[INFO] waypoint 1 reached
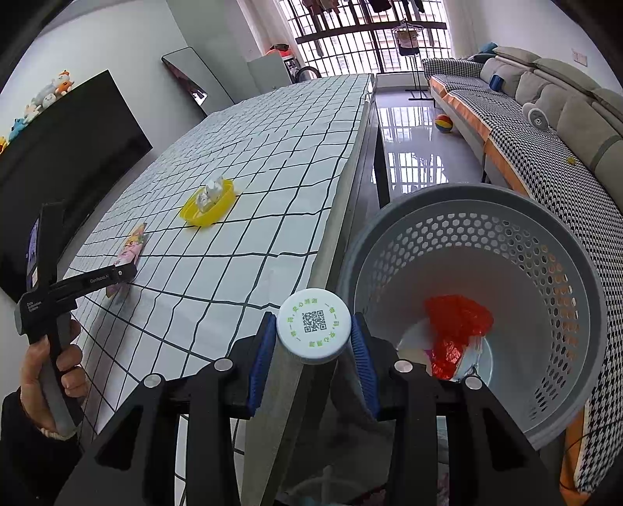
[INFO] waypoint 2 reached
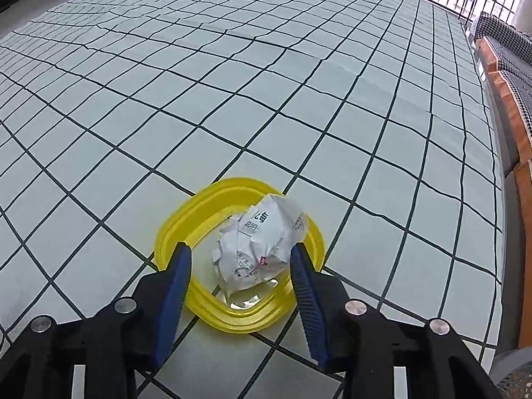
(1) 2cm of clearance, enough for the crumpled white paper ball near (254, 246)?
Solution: no
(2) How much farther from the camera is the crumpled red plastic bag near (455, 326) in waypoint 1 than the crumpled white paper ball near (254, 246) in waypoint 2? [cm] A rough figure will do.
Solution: 17cm
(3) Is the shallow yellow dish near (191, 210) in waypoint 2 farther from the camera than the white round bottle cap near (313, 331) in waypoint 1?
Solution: yes
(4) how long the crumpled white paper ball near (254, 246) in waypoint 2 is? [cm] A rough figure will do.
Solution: 5cm
